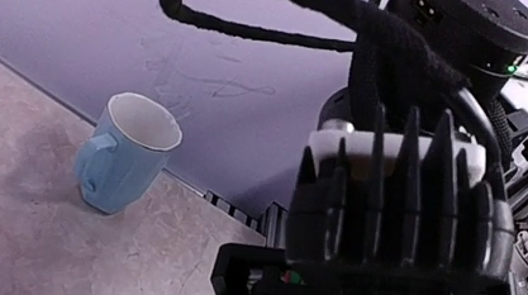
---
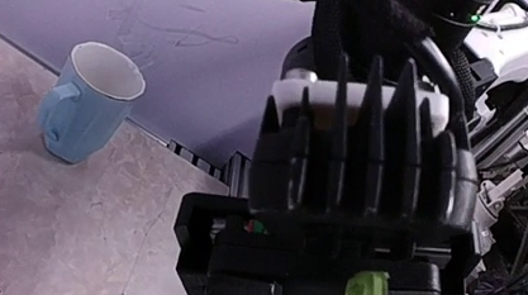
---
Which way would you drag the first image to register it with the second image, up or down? up
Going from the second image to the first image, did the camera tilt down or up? up
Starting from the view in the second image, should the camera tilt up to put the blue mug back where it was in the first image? yes
